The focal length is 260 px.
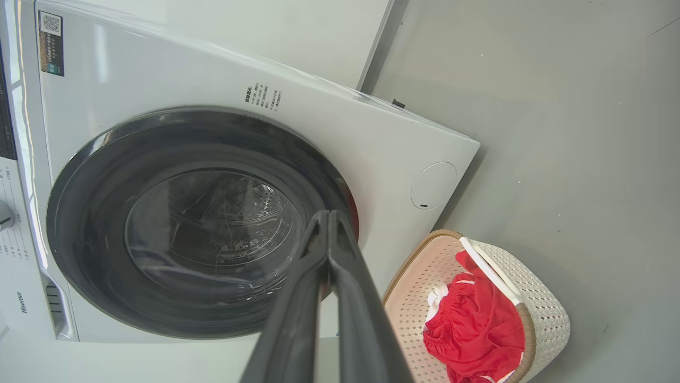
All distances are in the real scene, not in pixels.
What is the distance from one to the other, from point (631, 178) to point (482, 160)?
0.252m

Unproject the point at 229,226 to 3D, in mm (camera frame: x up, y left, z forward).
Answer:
(-27, 223, 524)

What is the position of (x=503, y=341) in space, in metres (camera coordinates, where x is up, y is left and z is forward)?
(-0.198, -0.250, 0.395)

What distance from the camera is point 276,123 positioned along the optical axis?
1.273 feet

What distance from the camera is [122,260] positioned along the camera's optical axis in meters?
0.436

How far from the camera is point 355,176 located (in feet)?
1.580

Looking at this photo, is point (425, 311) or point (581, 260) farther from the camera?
point (425, 311)

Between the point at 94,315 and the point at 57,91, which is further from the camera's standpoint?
the point at 94,315

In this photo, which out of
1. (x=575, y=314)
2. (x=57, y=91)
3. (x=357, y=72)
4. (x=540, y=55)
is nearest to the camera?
(x=57, y=91)

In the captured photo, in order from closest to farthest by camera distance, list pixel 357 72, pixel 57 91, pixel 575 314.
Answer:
pixel 57 91
pixel 575 314
pixel 357 72

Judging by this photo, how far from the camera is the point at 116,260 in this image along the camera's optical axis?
0.430 meters

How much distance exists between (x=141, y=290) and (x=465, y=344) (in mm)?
593

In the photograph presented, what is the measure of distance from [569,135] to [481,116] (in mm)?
200

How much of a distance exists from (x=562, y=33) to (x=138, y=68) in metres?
0.674

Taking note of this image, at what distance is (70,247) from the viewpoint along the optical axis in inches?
14.74

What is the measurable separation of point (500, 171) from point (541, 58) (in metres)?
0.217

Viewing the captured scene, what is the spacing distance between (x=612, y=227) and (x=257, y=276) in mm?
620

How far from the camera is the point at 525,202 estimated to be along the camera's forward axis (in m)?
0.462

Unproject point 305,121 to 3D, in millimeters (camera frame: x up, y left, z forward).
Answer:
(144, 56, 409)

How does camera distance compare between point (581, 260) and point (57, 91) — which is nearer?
point (57, 91)

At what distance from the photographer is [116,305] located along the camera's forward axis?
456 mm

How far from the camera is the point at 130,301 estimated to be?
0.471m

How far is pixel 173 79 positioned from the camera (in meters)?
0.337
